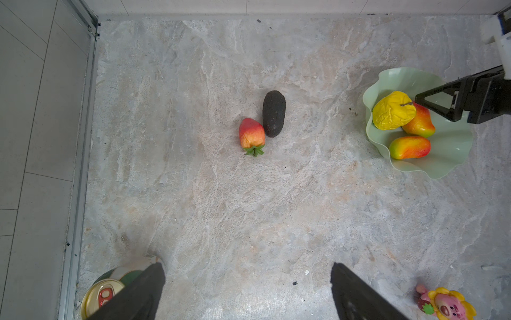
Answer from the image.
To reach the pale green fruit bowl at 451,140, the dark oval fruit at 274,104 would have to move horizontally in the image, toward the right.
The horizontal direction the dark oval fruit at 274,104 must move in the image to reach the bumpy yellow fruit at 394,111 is right.
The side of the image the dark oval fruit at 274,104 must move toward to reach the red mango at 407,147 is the right.
